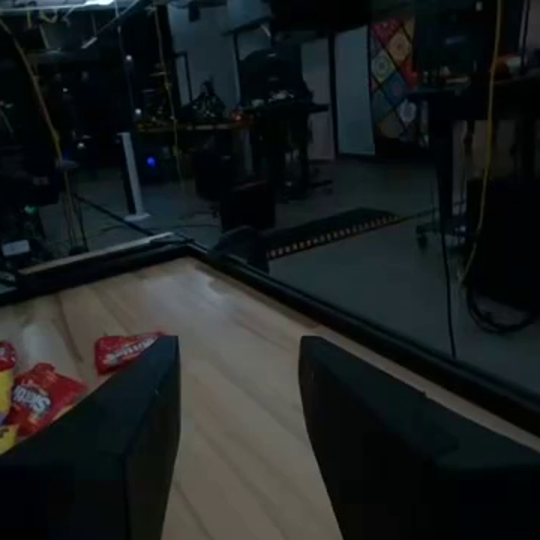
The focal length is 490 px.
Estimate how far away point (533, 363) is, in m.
1.834
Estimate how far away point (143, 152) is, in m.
5.306
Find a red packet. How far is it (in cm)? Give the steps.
Location: (47, 390)
Edges: (8, 422), (62, 375)
Apparent size = √((62 - 8)² + (422 - 375)²) = 72 px
Physical size ≈ 6.0 cm
Distance = focal length · physical size / apparent size = 490 · 6.0 / 72 = 40.8 cm
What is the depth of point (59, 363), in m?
0.524
